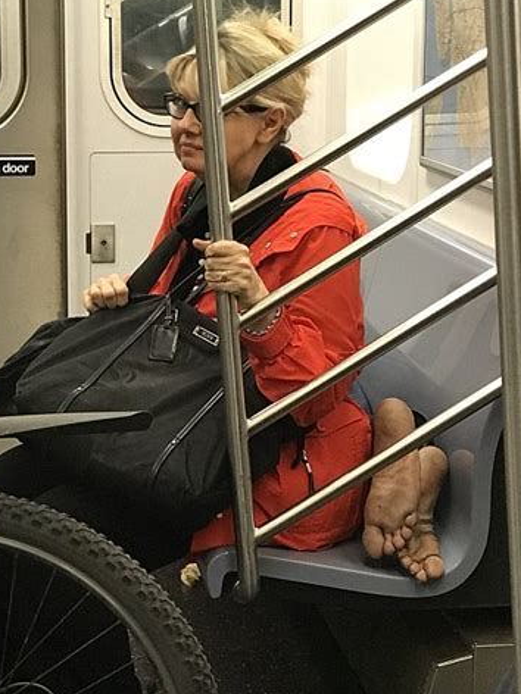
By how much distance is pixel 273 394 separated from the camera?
7.62 ft

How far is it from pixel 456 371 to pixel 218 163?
2.47 ft

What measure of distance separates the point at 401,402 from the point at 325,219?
41 cm

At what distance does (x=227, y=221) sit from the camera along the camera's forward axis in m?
2.19

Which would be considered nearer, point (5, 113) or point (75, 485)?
point (75, 485)

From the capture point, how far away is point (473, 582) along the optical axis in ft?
8.12

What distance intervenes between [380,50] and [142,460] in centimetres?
196

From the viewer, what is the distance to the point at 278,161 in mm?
2556

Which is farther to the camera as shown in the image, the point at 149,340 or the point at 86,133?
the point at 86,133

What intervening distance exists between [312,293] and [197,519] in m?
0.46

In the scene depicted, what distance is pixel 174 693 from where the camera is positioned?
2055mm

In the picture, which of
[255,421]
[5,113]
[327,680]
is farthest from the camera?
[5,113]

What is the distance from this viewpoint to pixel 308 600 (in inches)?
95.2

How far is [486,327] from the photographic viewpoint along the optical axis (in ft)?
8.48

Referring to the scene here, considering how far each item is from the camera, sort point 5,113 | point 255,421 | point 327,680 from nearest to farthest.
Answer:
point 255,421, point 327,680, point 5,113

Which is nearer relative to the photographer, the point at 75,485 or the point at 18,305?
the point at 75,485

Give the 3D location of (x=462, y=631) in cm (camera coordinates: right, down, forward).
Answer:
(39, 55, 255)

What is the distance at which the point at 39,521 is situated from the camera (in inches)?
79.6

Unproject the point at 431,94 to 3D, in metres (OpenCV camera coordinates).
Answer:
(0.31, -0.46, 2.41)

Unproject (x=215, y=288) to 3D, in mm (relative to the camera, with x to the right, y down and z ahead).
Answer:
(-73, -95, 2177)

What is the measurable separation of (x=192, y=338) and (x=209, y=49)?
0.51 meters

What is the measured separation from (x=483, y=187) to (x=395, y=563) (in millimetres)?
959

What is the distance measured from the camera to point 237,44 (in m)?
2.49
